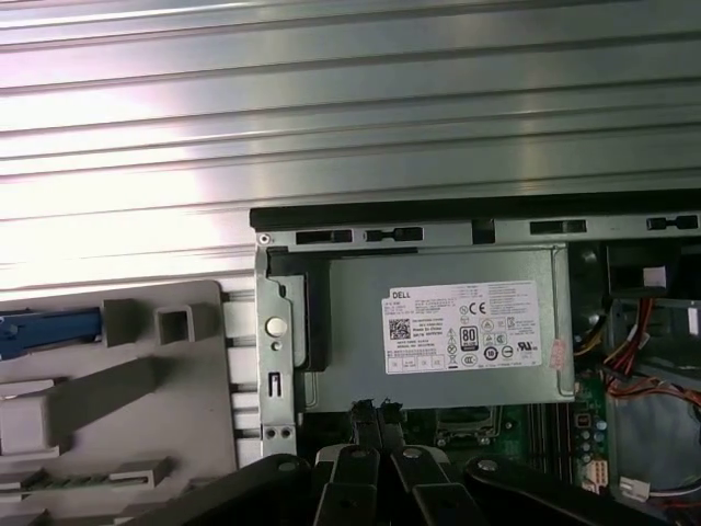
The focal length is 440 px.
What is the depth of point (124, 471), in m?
0.35
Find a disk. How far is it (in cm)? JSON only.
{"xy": [44, 329], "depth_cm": 27.5}
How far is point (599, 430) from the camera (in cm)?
34.4
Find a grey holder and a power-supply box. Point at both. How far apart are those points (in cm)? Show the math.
Grey holder: at (26, 423), depth ~ 23.0 cm
Power-supply box: at (437, 329), depth ~ 21.3 cm
Gap across the image ~ 22.3 cm
Depth gap = 23.0 - 21.3 = 1.7 cm
Total distance = sqrt(gap across the image**2 + depth gap**2) = sqrt(22.3**2 + 1.7**2) = 22.4 cm
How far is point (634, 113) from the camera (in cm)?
37.1
